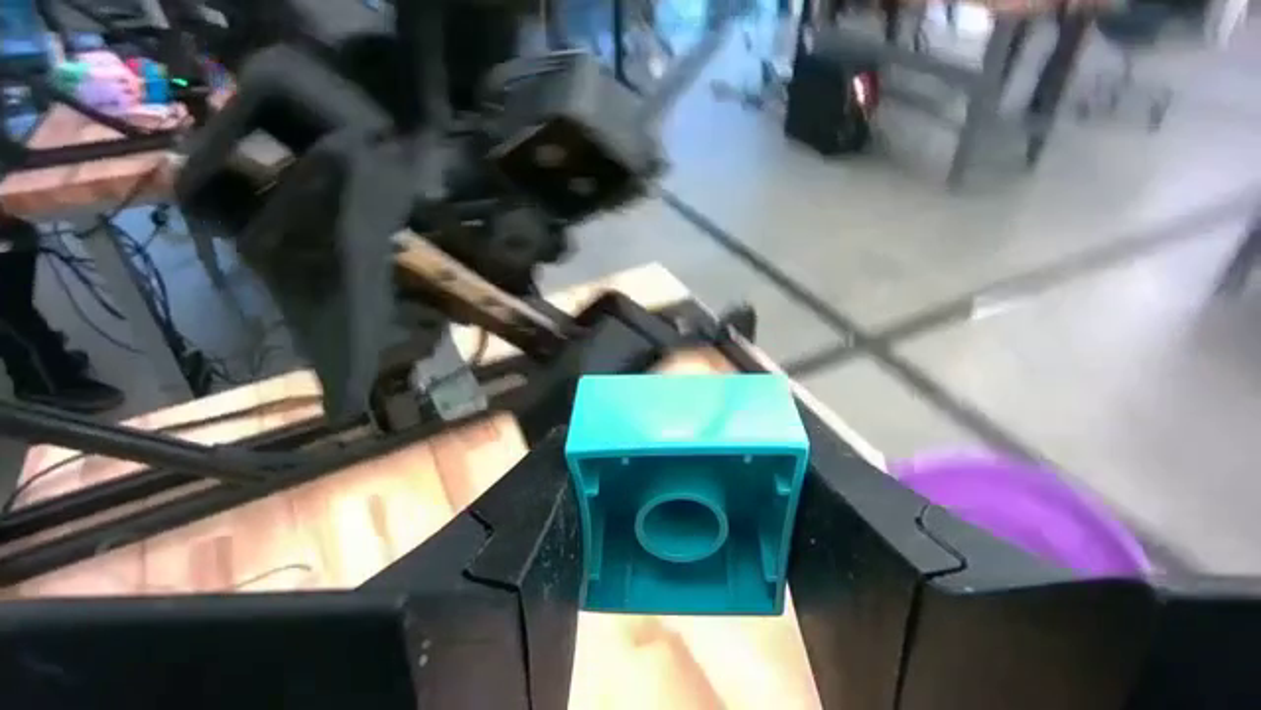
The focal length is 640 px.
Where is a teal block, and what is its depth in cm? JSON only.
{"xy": [686, 492], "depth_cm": 8.8}
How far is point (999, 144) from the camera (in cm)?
386.0
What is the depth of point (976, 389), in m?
2.167
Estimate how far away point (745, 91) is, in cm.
471.7
